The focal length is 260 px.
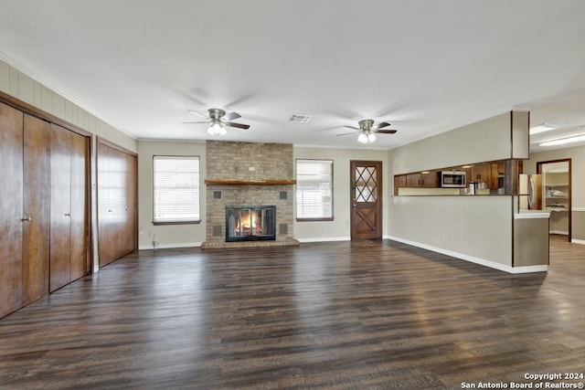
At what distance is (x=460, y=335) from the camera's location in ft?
7.76

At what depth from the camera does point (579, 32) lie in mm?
2244

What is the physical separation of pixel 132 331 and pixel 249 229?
4470 mm

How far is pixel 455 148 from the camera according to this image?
5289 mm

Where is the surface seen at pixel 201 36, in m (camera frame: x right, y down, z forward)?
(-0.81, -1.40, 2.32)

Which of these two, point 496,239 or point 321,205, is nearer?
point 496,239

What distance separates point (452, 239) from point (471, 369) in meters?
4.12

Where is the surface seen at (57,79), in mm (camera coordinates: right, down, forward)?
(-2862, -1400, 3174)

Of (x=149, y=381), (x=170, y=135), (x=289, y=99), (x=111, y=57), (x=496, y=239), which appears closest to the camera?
(x=149, y=381)

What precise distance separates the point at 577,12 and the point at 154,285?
5.26 m

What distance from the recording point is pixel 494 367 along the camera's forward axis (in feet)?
6.34

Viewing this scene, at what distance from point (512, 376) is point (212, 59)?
3.69m

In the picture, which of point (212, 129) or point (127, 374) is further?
point (212, 129)

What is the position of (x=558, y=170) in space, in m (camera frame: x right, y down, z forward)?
(7.70, -0.72, 7.57)

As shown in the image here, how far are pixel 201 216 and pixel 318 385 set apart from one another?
5.58 meters

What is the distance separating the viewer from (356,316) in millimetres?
2740

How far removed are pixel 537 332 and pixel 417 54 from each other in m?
2.87

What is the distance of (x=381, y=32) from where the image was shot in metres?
2.26

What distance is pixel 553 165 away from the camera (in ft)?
25.2

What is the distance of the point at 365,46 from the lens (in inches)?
97.3

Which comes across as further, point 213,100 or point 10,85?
point 213,100

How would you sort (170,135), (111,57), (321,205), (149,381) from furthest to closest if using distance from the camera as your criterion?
(321,205) > (170,135) > (111,57) > (149,381)

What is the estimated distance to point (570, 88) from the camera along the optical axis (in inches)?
135
